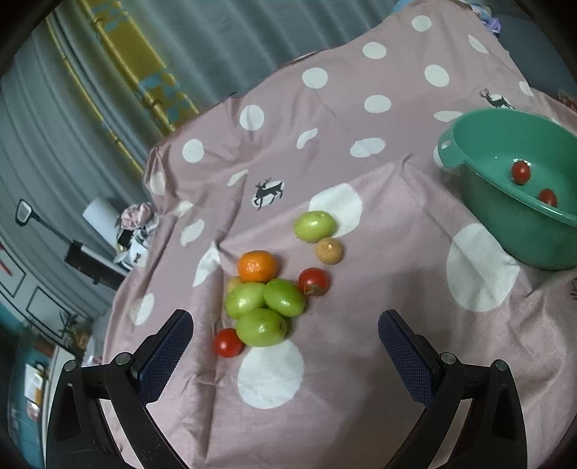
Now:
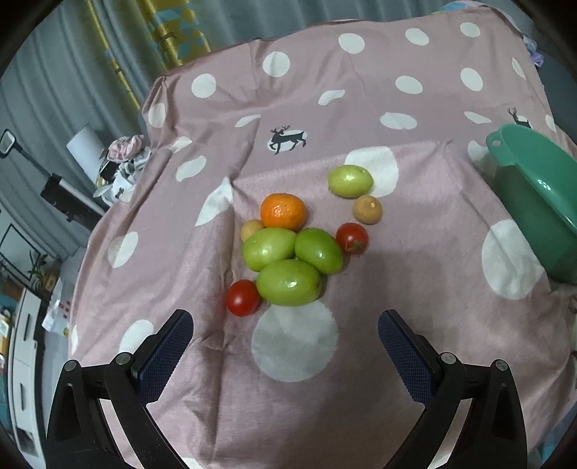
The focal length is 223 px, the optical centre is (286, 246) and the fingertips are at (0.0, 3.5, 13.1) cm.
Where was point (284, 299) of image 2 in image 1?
[257, 342]
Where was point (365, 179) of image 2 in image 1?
[324, 223]
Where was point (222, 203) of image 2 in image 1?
[211, 265]
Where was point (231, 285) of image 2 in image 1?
[218, 333]
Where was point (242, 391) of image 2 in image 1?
[229, 417]
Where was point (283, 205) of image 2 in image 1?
[253, 262]
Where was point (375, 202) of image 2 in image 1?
[332, 243]
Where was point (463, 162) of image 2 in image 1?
[423, 175]
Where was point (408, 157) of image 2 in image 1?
[368, 186]
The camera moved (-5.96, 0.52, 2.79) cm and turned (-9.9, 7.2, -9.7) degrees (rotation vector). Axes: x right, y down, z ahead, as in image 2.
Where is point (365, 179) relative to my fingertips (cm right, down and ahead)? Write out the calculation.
Match in image 1: (324, 223)
Lens distortion: too large to triangulate
Estimated depth ≈ 20.7 cm
Right of the camera ≈ 7.9 cm
Down from the camera ≈ -6.7 cm
From the fingertips = (right, down, depth) - fingertips = (7.9, -6.7, 20.7) - (0.0, 3.5, 13.1) = (7.9, -10.2, 7.6) cm
Between the fingers? no
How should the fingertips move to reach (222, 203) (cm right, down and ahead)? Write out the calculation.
Match in image 1: (211, 265)
Lens distortion: small
Without the rotation = (211, 265) rotated by (9.9, -7.2, 9.7) degrees = (179, 210)
Parallax in x = 179 - 222 = -43 px
Pixels from centre = 179 - 286 = -107 px
Depth = (focal length · move right - pixels from centre · move ahead) / parallax = (223 · (-5.96) - (-107) · 2.79) / (-43) = (-1329.08 - (-298.53)) / (-43) = -1030.55 / (-43) = 24.0 cm
Right of the camera ≈ -7.2 cm
Down from the camera ≈ -4.8 cm
From the fingertips = (right, down, depth) - fingertips = (-7.2, -4.8, 24.0) - (0.0, 3.5, 13.1) = (-7.2, -8.3, 10.9) cm
Between the fingers? no
